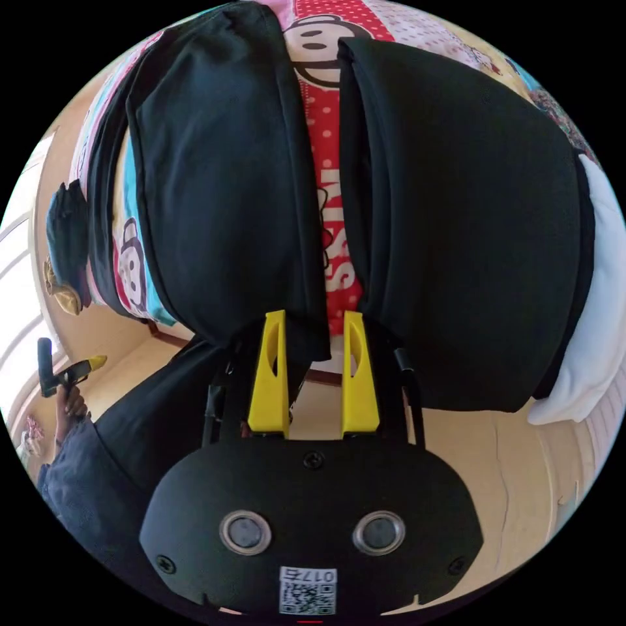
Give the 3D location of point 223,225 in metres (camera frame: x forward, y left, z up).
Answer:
(0.114, 0.064, 0.068)

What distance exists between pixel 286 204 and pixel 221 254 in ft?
0.208

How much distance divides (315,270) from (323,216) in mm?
33

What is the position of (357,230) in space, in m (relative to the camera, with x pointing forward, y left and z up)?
(0.093, -0.025, 0.049)

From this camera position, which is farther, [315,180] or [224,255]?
[224,255]

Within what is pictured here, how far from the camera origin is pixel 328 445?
0.048 metres

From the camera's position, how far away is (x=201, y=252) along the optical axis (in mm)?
130

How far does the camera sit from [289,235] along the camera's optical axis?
106 mm

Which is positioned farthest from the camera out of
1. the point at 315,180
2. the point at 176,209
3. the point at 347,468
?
the point at 176,209

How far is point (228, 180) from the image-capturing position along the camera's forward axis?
0.099 metres

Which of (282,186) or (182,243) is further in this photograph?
(182,243)

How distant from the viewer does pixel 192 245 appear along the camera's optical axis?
13.0 cm

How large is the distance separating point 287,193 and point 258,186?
0.022 m

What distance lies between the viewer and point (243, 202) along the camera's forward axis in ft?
0.340

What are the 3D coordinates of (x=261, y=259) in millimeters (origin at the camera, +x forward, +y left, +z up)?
(119, 34, 41)

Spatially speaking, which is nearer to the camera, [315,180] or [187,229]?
[315,180]

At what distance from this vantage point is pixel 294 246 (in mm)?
109

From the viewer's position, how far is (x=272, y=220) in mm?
105

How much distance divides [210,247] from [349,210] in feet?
0.348

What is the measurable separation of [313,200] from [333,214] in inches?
0.55

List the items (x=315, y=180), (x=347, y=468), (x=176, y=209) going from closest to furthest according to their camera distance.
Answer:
(x=347, y=468) < (x=315, y=180) < (x=176, y=209)

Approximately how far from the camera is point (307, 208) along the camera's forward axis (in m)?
0.093

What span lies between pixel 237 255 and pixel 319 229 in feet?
0.208
